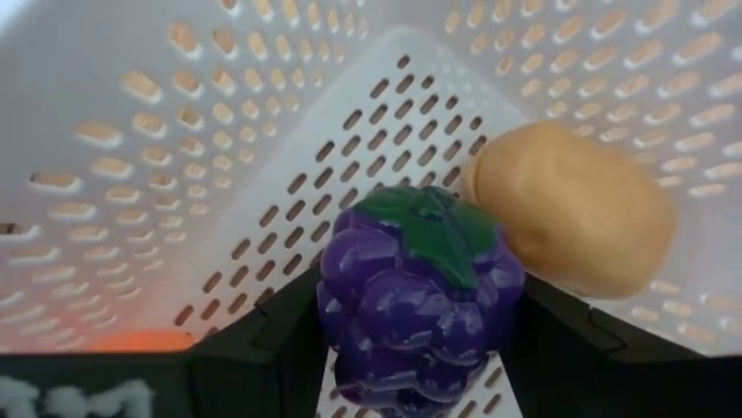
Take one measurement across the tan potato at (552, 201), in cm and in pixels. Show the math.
Physical size ≈ 5.7 cm
Edge pixels: (471, 164), (665, 254)
Size in the image = √((665 − 471)² + (254 − 164)²) = 214 px
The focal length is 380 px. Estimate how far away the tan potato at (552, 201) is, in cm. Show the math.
Depth = focal length × physical size / size in the image = 380 × 5.7 / 214 = 10.1 cm
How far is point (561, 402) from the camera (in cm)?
6.8
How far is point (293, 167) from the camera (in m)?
0.129
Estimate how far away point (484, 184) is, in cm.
10.8
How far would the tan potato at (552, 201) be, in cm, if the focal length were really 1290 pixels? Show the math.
Depth = focal length × physical size / size in the image = 1290 × 5.7 / 214 = 34.4 cm
